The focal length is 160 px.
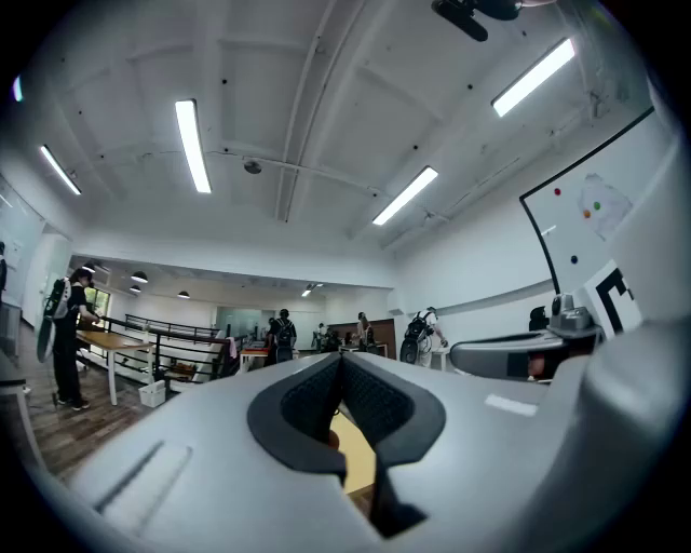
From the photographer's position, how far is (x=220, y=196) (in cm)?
274.7

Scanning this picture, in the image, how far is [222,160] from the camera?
2.038 meters

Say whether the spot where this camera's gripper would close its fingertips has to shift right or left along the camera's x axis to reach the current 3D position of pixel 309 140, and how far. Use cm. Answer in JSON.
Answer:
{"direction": "left", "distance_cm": 44.3}

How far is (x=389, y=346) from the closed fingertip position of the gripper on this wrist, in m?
5.033

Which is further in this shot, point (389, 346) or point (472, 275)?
point (389, 346)

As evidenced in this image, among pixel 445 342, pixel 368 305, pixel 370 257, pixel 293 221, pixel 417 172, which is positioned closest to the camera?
pixel 417 172

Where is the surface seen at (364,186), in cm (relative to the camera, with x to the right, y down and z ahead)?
(32.5, -123.9, 213.1)

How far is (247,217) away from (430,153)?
140.70 inches

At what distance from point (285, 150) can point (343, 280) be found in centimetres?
265.6

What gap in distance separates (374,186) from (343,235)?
1.535m

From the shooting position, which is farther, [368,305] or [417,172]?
[368,305]

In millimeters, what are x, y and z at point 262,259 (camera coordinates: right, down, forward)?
(-1533, -273, 2998)

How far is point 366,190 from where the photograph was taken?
9.292 feet

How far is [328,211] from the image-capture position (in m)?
3.369

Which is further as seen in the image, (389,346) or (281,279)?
(389,346)

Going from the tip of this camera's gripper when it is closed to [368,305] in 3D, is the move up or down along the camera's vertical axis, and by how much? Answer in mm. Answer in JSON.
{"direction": "down", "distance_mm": 1053}

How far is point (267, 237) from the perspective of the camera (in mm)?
3173

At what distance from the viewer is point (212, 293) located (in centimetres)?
592.9

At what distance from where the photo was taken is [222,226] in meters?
2.832

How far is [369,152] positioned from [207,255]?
3319mm

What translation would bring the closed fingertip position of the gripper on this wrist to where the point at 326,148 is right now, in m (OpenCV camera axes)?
(-0.225, -1.901, 1.940)

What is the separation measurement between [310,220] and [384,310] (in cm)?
338.6

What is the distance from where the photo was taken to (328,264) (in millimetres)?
3571

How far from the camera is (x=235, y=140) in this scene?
1781 mm

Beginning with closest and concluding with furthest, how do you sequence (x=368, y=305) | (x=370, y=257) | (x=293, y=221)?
(x=293, y=221)
(x=370, y=257)
(x=368, y=305)

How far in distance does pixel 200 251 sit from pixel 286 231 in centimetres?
179.3

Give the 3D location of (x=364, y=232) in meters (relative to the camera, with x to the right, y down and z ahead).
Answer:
(0.562, -1.005, 3.894)
